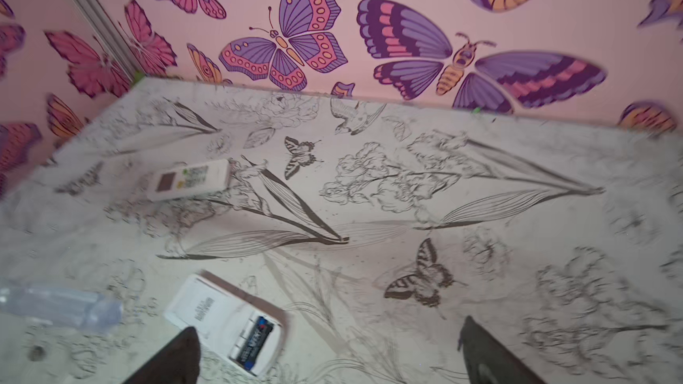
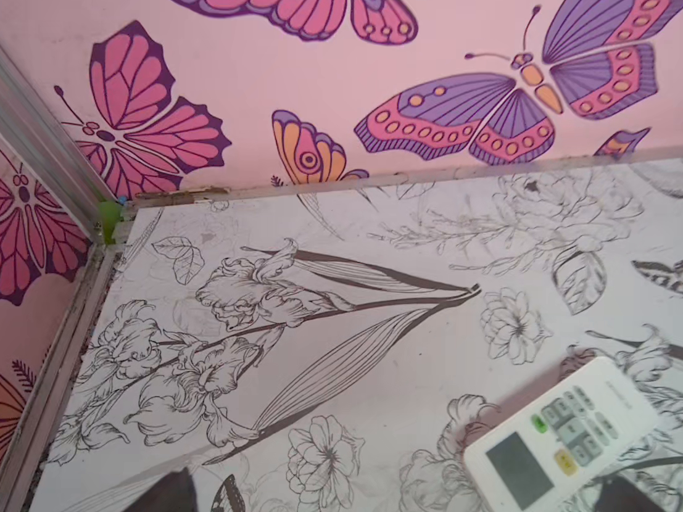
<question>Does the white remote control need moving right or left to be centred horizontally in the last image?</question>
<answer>left</answer>
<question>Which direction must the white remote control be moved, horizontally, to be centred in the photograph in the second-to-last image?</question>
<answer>right</answer>
